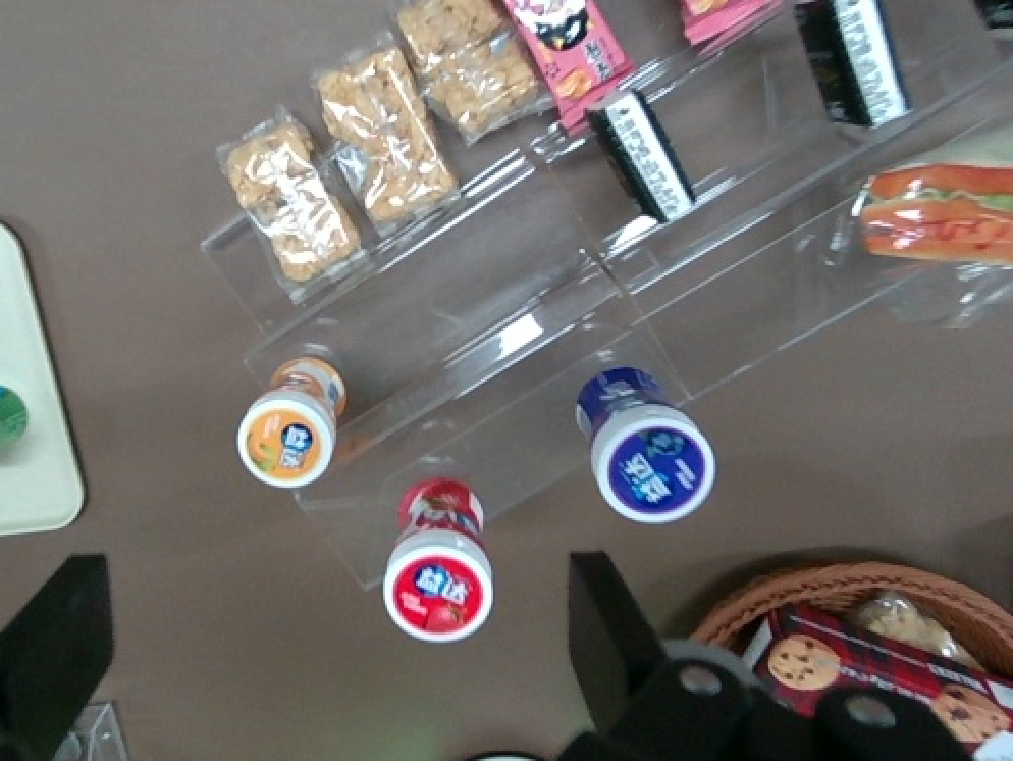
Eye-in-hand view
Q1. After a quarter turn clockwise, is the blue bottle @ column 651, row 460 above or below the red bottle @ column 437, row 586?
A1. below

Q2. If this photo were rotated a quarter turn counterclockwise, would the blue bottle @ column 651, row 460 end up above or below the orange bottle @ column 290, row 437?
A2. above

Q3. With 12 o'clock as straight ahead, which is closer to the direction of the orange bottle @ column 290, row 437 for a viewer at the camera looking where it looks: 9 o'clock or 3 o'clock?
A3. 9 o'clock

